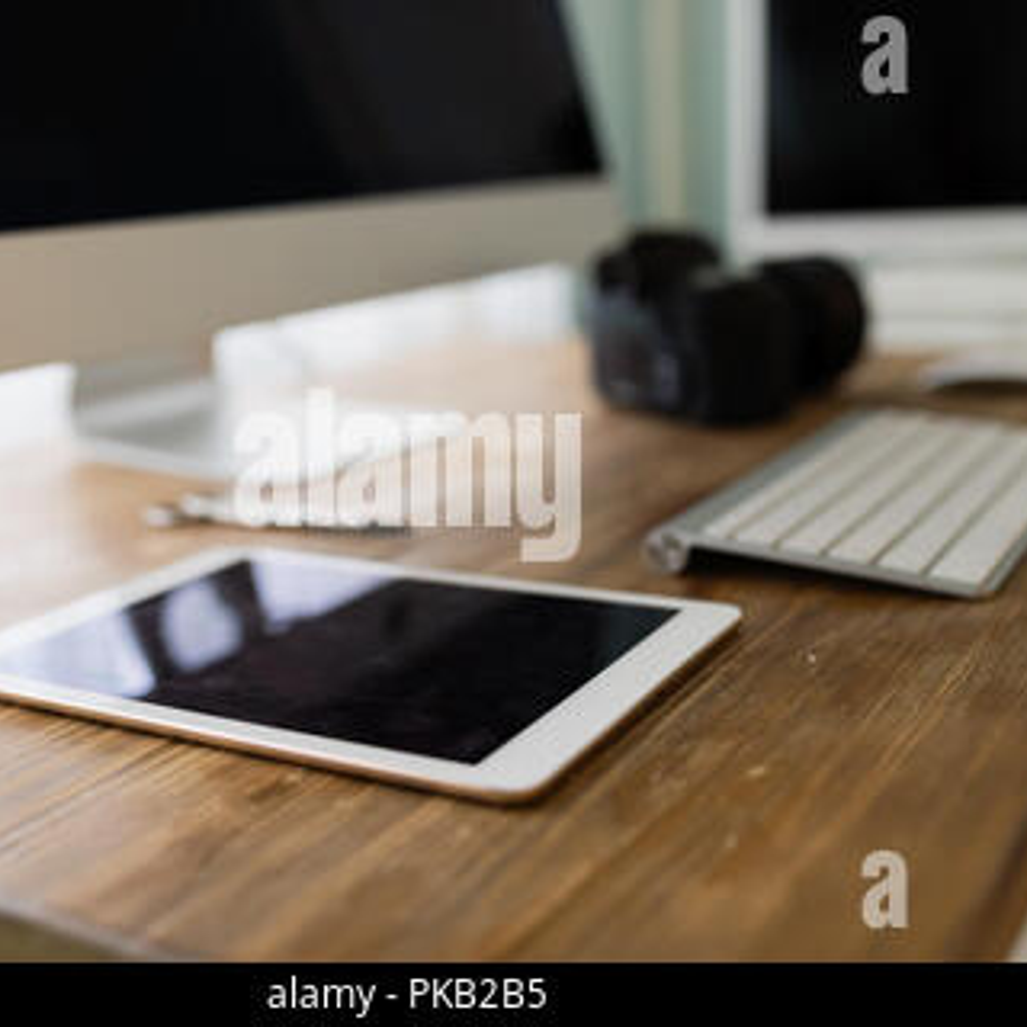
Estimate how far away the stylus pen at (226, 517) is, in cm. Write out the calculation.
Edges: (146, 517), (407, 526)
True size across the view: about 15.5 cm
Size in pixels = sqrt((407 - 146)^2 + (526 - 517)^2) = 261 px
Focal length: about 1280 px
Depth = focal length * true size / size in pixels = 1280 * 15.5 / 261 = 76.0 cm
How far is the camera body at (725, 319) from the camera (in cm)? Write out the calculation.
Edges: (583, 297), (863, 349)
True size across the view: about 21.9 cm
Size in pixels = sqrt((863 - 583)^2 + (349 - 297)^2) = 285 px
Depth = focal length * true size / size in pixels = 1280 * 21.9 / 285 = 98.4 cm
